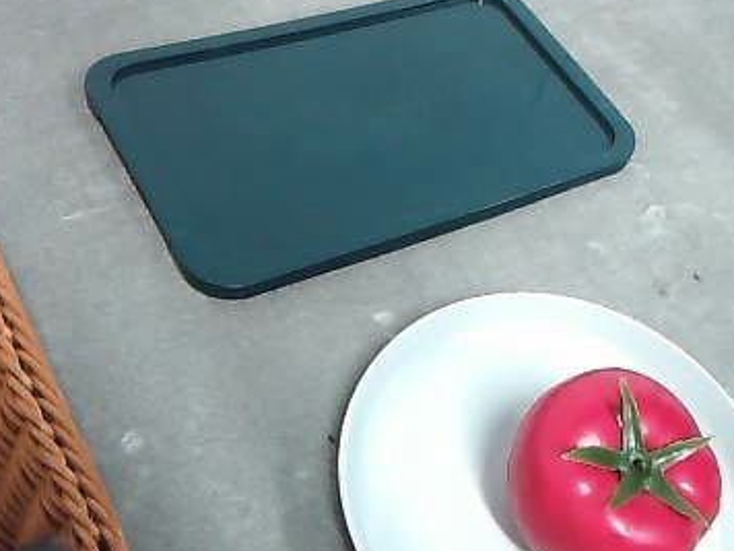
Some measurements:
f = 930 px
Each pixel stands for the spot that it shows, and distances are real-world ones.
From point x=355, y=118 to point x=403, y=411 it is 18.2 centimetres.
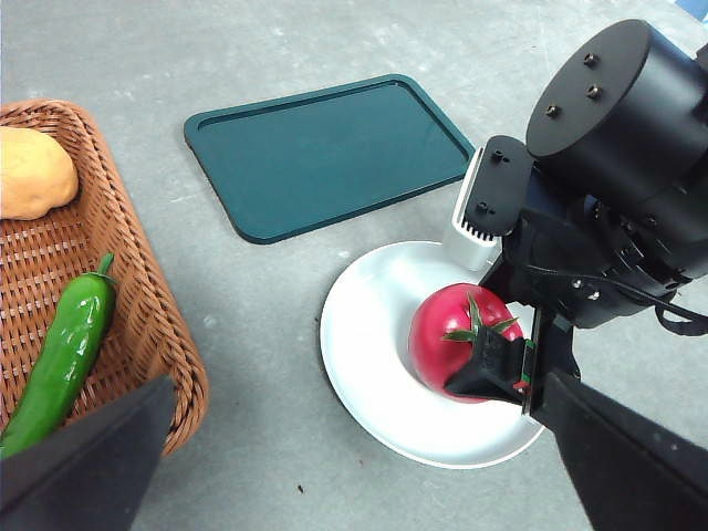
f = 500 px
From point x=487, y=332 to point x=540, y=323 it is 3.0 centimetres.
